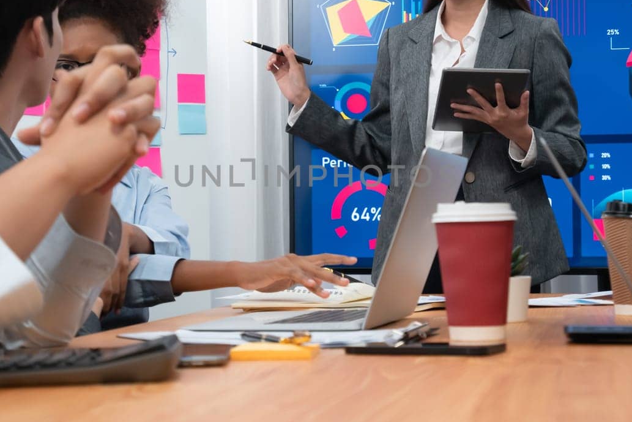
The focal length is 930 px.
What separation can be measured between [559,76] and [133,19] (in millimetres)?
1143

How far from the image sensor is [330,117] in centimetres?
273

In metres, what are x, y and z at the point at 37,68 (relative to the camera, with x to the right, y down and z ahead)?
(-0.44, -0.23, 1.47)

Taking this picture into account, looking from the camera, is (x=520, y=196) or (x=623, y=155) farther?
(x=623, y=155)

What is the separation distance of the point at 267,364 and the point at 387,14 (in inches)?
106

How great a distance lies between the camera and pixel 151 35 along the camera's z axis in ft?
8.20

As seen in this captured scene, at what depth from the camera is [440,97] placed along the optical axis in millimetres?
2261

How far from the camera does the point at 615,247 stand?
1.22 m

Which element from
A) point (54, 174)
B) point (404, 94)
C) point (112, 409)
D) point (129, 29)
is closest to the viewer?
point (112, 409)

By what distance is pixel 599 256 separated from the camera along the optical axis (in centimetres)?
313

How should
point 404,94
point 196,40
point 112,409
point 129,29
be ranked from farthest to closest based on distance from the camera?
point 196,40
point 404,94
point 129,29
point 112,409

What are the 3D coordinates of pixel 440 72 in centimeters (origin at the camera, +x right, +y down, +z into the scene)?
(35, -39, 257)

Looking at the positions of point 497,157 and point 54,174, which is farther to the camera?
point 497,157

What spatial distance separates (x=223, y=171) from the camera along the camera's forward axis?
373 cm

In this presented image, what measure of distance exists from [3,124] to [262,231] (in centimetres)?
225

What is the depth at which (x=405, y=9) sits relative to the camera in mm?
3304

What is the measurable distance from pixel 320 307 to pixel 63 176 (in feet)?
2.63

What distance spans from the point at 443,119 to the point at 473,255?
60.2 inches

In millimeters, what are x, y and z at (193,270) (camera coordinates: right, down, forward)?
(-230, 111, 1746)

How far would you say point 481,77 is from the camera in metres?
2.16

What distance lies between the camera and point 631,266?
122 centimetres

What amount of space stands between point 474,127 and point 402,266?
140 centimetres

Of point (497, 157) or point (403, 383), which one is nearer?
point (403, 383)
